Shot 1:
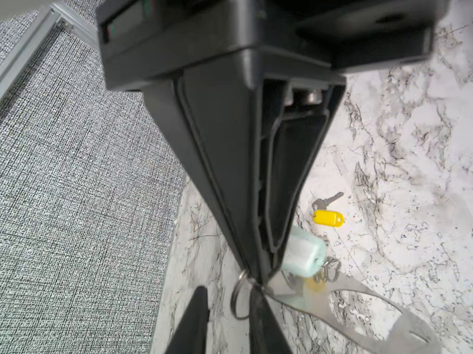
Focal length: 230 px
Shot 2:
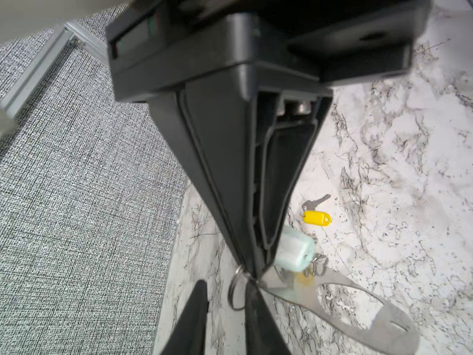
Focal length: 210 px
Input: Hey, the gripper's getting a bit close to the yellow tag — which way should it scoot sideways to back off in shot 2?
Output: Left.
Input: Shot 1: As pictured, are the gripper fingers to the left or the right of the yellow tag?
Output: Left.
